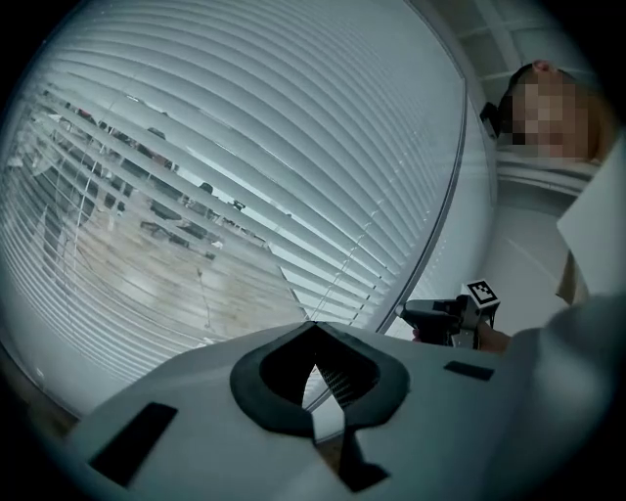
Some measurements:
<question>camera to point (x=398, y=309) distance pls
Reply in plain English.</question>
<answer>The distance between the camera and point (x=398, y=309) comes out to 10.5 inches.</answer>
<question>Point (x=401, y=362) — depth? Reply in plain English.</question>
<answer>The range from the camera to point (x=401, y=362) is 1.8 inches.</answer>
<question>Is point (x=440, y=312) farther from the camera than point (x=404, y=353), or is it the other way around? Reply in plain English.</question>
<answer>Checking point (x=440, y=312) against point (x=404, y=353), the farther from the camera turns out to be point (x=440, y=312).</answer>
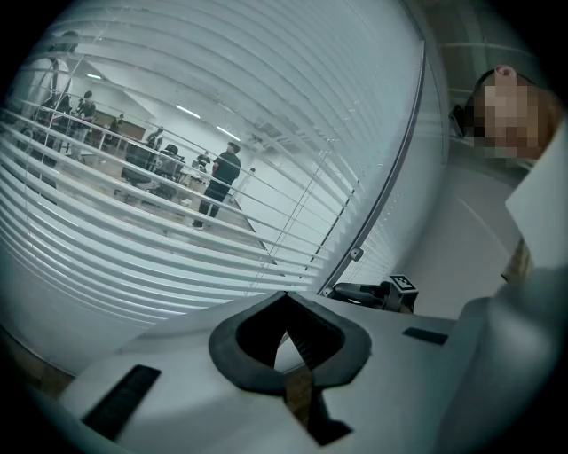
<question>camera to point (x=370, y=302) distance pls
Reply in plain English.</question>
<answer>The distance between the camera and point (x=370, y=302) comes out to 8.8 inches.</answer>
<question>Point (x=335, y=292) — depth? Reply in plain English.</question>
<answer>The range from the camera to point (x=335, y=292) is 10.3 inches.</answer>
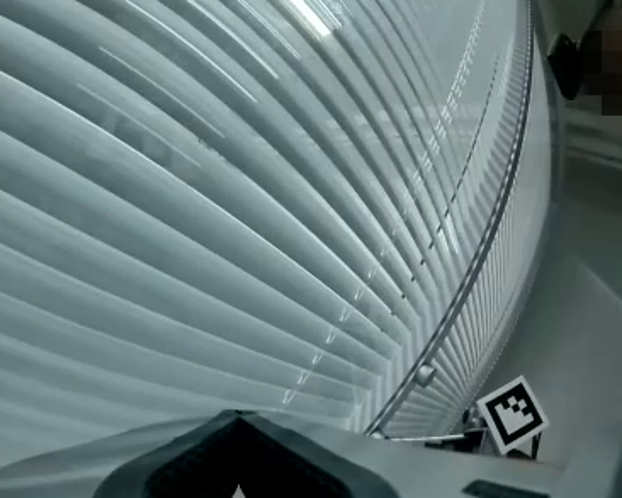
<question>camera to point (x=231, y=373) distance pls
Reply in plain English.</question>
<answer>The distance between the camera and point (x=231, y=373) comes out to 6.7 inches.</answer>
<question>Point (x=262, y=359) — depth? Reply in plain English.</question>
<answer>The range from the camera to point (x=262, y=359) is 7.4 inches.</answer>
